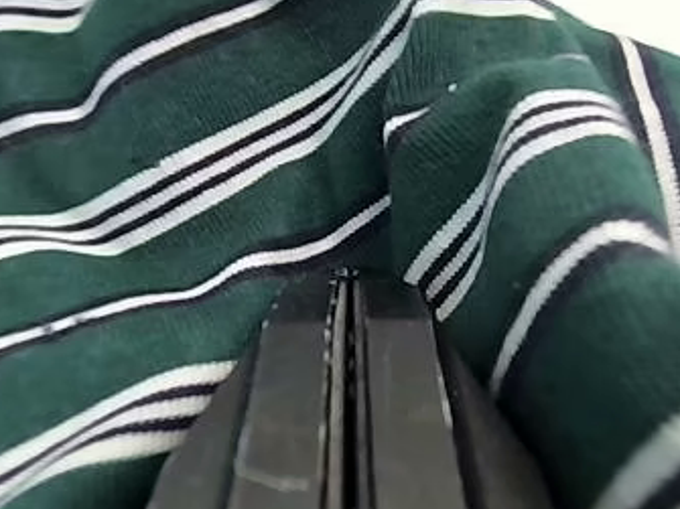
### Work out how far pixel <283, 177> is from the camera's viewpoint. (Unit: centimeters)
10.7

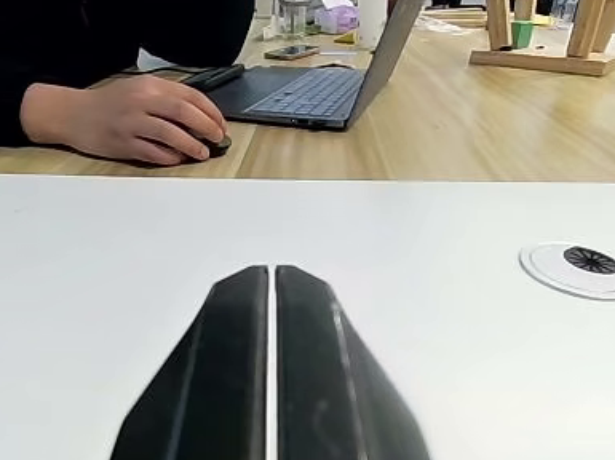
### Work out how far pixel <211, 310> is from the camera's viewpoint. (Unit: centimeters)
7.5

